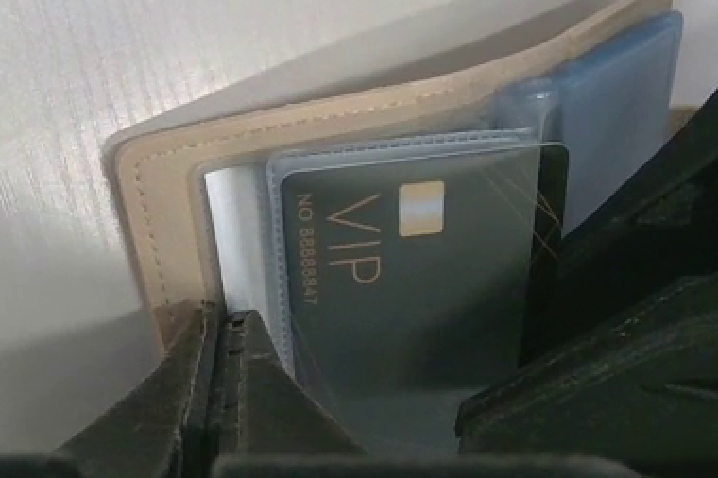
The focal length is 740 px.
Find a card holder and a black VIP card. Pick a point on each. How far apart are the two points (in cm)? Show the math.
Card holder: at (159, 167), depth ~ 13.4 cm
Black VIP card: at (416, 257), depth ~ 14.1 cm
Difference in the image plane ~ 5.1 cm
Depth difference = 14.1 - 13.4 = 0.7 cm
Distance = sqrt(difference in the image plane**2 + depth difference**2) = sqrt(5.1**2 + 0.7**2) = 5.1 cm
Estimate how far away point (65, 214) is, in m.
0.131
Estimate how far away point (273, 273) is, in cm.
14.5
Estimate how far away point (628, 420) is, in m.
0.131
